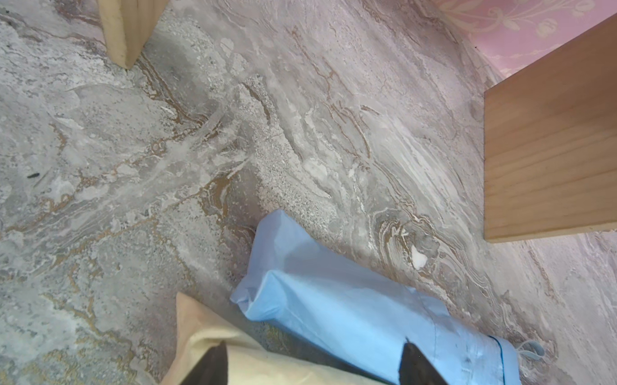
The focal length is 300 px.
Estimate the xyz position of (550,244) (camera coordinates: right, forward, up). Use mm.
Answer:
(320, 395, -64)

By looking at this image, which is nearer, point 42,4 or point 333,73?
point 42,4

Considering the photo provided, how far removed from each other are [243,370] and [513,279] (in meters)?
0.326

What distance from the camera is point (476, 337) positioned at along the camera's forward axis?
9.99 inches

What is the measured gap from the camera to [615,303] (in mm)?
430

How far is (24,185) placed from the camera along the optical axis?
0.179 metres

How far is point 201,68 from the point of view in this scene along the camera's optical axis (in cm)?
24.3

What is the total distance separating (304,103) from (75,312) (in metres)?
0.217

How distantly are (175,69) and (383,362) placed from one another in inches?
9.66

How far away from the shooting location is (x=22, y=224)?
0.174 m

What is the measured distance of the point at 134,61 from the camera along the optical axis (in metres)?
0.220

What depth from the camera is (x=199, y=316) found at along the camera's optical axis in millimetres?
174

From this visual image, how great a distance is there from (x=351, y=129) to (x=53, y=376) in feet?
0.874

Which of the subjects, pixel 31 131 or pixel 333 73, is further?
pixel 333 73

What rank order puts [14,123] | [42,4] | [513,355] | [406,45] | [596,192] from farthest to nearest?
[406,45], [513,355], [596,192], [42,4], [14,123]

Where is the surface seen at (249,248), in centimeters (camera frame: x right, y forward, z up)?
(-4.3, 22.6, -3.9)

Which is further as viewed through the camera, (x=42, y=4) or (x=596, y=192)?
(x=596, y=192)

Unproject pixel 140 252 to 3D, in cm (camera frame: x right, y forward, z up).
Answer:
(-10.7, 19.6, -3.6)

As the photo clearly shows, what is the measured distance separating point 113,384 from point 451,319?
0.778 feet

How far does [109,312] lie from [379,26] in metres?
0.360

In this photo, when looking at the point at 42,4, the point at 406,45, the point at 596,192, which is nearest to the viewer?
the point at 42,4

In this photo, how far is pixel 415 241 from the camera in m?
0.296

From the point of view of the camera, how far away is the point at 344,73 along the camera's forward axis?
1.012ft
